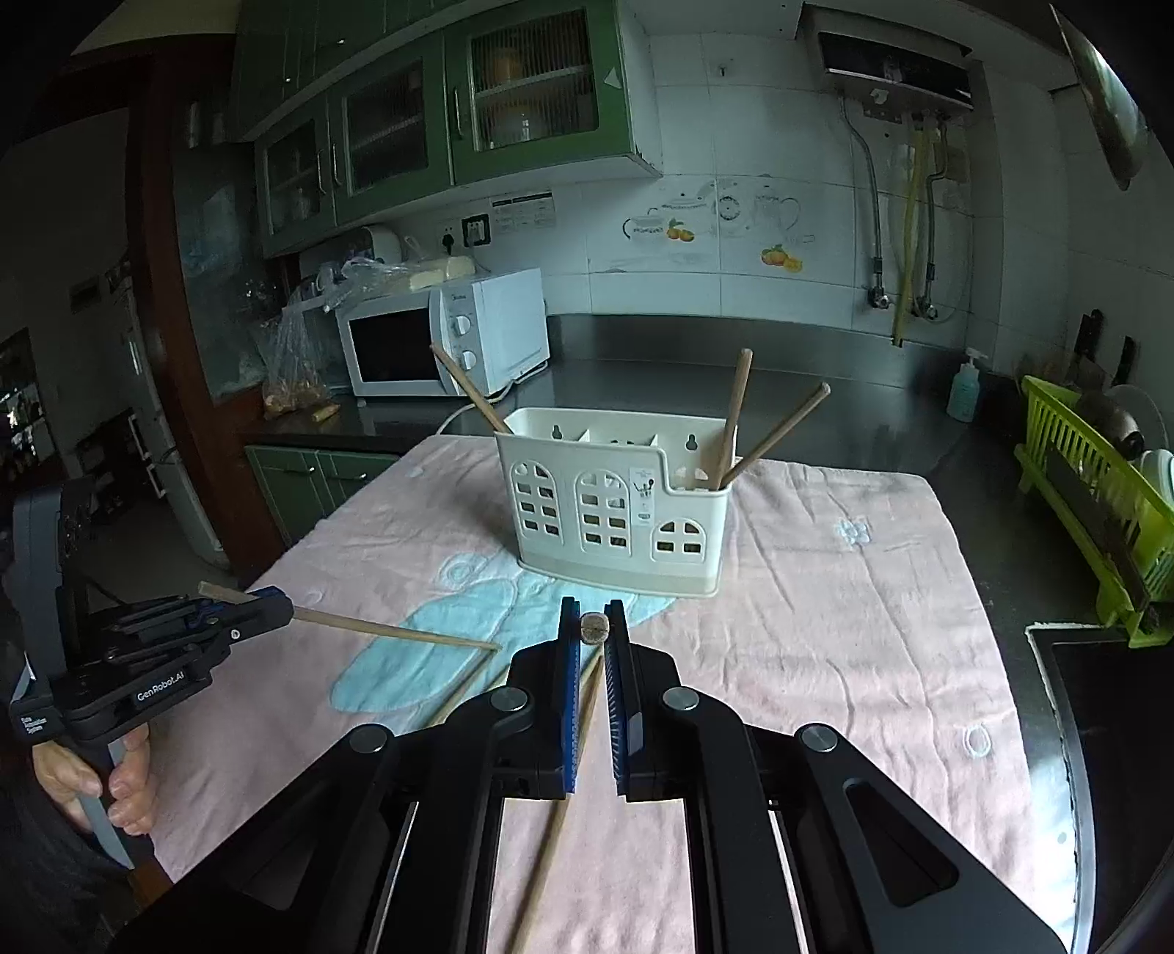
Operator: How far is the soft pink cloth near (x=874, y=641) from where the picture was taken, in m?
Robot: around 0.31 metres
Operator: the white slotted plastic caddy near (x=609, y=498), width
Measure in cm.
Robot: around 19 centimetres
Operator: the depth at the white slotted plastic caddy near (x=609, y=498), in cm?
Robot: around 36 centimetres
